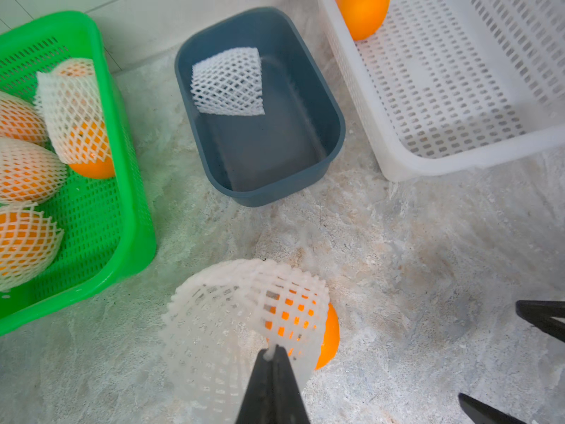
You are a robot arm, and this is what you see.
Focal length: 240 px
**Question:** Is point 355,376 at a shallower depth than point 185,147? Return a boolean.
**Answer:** true

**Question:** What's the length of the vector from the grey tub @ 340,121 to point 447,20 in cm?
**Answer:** approximately 24.5 cm

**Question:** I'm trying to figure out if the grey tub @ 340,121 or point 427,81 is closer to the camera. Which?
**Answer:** the grey tub @ 340,121

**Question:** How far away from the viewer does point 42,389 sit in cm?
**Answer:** approximately 26.9 cm

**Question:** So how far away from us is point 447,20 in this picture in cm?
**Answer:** approximately 34.6 cm

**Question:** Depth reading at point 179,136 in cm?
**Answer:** approximately 35.5 cm

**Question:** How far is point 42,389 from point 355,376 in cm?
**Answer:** approximately 36.9 cm

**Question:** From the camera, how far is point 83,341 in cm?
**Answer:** approximately 28.1 cm

